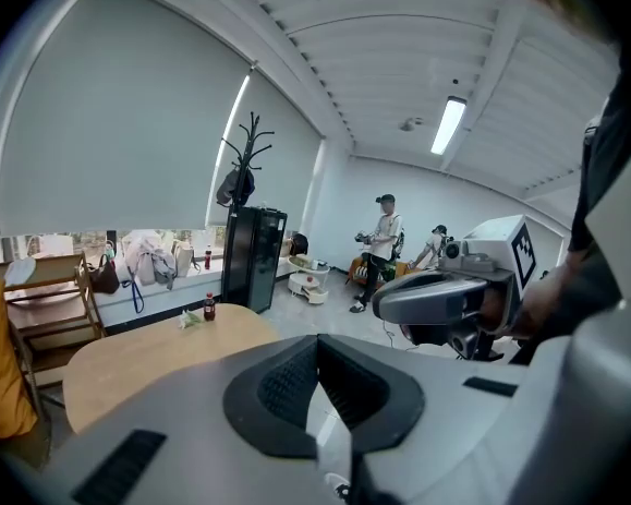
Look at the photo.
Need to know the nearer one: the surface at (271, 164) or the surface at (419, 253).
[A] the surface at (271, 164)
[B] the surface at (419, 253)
A

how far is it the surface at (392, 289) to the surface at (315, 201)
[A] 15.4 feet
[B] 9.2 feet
B

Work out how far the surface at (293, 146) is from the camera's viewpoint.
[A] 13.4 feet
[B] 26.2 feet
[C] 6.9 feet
C

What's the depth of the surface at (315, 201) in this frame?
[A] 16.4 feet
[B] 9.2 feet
B

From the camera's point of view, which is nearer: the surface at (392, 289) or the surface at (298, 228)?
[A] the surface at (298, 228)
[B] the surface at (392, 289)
B

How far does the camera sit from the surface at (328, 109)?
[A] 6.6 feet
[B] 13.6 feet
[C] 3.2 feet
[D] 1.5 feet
A

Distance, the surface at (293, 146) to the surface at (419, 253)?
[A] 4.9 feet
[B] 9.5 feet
B

